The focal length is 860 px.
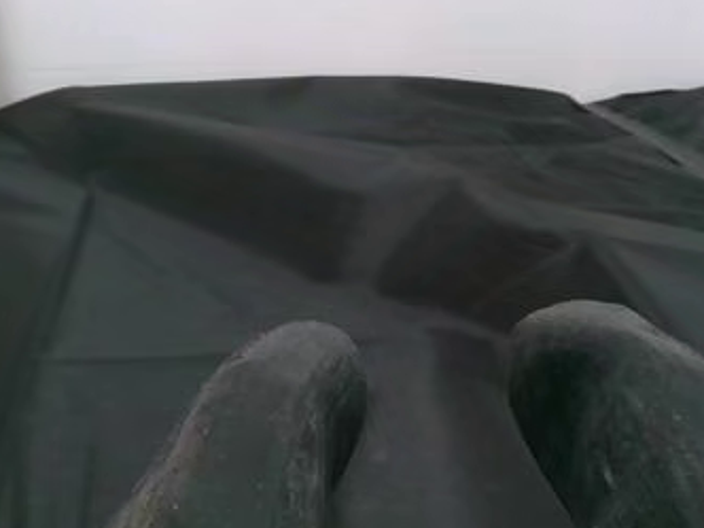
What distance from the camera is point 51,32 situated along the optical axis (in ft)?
1.466

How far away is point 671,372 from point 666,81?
1.520 feet

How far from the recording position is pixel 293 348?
0.086 meters

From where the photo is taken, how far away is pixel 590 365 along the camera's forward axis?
0.081 metres

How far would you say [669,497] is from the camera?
6.4cm

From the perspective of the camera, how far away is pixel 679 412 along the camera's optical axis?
69mm

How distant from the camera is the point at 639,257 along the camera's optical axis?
27.6 centimetres

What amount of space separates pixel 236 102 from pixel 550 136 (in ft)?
0.526

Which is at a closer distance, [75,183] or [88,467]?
[88,467]

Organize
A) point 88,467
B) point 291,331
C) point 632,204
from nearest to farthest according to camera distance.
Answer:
point 291,331 < point 88,467 < point 632,204

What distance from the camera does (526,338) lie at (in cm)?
9.3

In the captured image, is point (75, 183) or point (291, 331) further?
point (75, 183)

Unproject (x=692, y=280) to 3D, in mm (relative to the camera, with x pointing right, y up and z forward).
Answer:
(107, -5, 265)

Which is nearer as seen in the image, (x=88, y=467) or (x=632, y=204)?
(x=88, y=467)

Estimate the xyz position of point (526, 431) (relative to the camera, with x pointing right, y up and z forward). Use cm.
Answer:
(2.0, -1.9, 9.5)

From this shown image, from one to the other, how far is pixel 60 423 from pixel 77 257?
0.328ft

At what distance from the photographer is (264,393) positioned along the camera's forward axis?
0.075 m

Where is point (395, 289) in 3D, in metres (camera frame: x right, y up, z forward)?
(0.014, -0.009, 0.284)

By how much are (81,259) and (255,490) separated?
0.258 m

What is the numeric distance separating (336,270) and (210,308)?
46 millimetres

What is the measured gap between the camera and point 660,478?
0.065m

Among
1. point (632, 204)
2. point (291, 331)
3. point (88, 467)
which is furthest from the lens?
point (632, 204)

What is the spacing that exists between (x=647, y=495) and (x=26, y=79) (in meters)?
0.449
